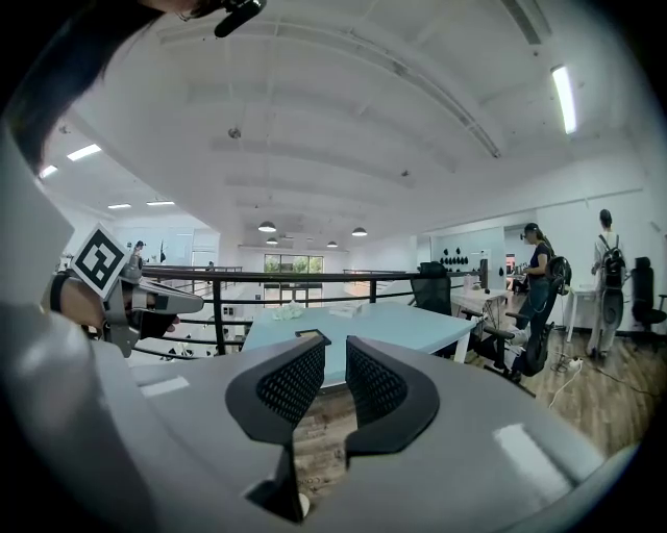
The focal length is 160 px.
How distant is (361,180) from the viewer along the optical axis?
425.1 centimetres

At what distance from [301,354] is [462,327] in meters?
0.986

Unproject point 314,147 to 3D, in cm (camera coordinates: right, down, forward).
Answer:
(-41.4, -248.0, 303.3)

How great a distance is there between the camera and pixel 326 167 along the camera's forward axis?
3.701 meters

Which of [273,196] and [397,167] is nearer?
[397,167]

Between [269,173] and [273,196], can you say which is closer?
[269,173]

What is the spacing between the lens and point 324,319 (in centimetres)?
91.3

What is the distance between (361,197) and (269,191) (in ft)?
9.910

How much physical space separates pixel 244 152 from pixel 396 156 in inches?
139.56

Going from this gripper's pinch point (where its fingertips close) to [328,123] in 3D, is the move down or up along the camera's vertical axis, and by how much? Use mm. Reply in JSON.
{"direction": "up", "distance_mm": 2564}

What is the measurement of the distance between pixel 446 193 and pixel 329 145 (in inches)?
126.84

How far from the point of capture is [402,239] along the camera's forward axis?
217.23 inches

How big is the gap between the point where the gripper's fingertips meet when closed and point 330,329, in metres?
0.717

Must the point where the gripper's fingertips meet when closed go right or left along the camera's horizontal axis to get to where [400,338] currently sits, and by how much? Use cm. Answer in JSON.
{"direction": "right", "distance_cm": 31.1}

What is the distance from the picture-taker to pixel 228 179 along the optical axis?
12.462 ft

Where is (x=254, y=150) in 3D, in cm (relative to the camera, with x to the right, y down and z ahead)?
(-177.6, -248.0, 293.5)

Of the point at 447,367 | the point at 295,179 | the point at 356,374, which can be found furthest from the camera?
the point at 295,179

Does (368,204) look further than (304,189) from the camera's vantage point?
Yes

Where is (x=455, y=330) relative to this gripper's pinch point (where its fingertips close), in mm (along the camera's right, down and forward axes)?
(642, 316, 542)

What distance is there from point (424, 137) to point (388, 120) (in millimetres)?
897

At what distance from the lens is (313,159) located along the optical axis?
11.140 feet

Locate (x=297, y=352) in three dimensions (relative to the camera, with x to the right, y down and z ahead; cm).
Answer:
(-2.1, 5.4, 8.2)

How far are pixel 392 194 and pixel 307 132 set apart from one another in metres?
3.351

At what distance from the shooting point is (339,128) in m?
2.496

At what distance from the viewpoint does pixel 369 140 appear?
274.3 centimetres

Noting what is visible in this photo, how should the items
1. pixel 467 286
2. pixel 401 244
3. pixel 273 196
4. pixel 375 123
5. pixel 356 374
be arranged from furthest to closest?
pixel 401 244 → pixel 273 196 → pixel 375 123 → pixel 467 286 → pixel 356 374

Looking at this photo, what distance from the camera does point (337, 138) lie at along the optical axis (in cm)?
278.5
